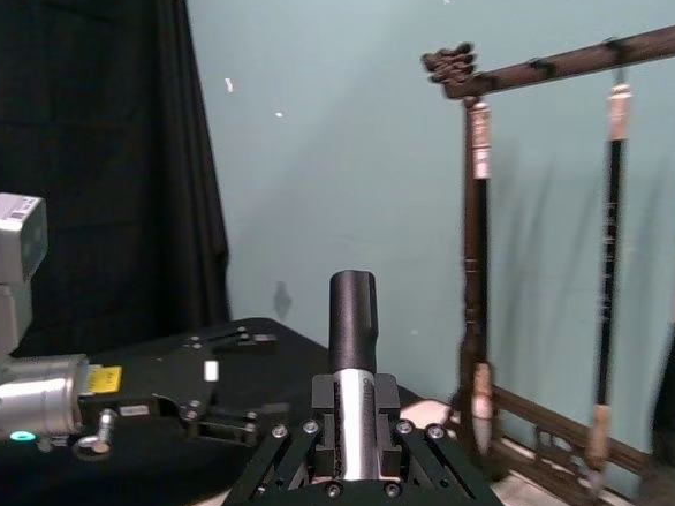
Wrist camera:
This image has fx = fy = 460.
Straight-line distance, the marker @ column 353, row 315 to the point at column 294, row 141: fifty-nine centimetres.
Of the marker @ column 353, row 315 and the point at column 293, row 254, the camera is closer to the marker @ column 353, row 315.
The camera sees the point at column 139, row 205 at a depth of ninety-two centimetres.
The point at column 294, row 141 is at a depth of seventy-two centimetres.
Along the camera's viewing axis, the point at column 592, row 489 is thirty centimetres out.
